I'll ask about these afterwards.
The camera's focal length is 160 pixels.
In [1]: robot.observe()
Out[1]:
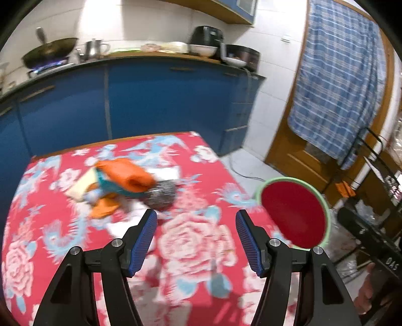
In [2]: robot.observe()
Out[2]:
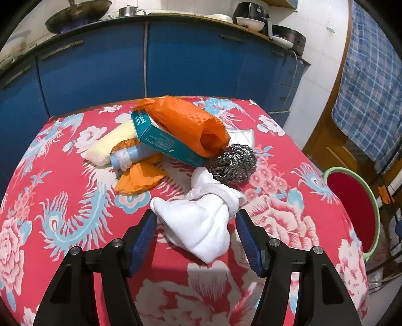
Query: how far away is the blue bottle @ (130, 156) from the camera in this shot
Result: 5.9 in
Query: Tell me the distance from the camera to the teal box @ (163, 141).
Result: 5.0 in
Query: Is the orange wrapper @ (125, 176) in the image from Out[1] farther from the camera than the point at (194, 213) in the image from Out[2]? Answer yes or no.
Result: yes
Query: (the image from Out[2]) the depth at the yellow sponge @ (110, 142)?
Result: 6.7 in
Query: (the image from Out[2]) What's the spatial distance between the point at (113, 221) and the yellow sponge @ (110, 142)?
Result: 3.9 in
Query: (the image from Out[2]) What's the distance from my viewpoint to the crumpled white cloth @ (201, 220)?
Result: 4.1 in
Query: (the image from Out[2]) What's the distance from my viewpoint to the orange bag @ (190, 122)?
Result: 3.9 in
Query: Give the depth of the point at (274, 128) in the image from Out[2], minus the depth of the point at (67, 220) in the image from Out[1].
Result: 3.6 in
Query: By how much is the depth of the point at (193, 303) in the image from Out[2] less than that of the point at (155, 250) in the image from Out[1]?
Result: 4.3 in
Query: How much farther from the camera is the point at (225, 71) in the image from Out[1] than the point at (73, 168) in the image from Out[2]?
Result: 25.4 in
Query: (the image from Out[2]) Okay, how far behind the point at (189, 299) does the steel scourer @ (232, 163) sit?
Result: 2.1 in
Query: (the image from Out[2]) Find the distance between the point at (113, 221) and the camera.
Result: 5.1 in
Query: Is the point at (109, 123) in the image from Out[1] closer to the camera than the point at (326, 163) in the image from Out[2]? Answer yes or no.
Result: yes
